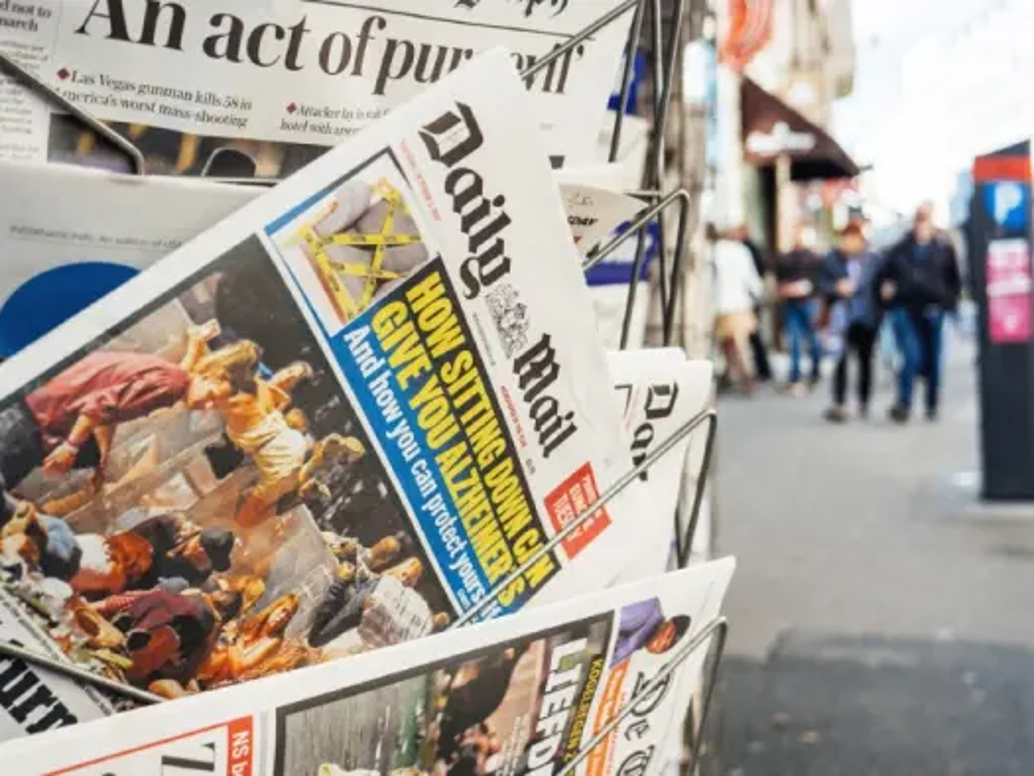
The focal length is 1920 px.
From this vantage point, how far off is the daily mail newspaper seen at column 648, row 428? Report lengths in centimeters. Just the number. 98.5
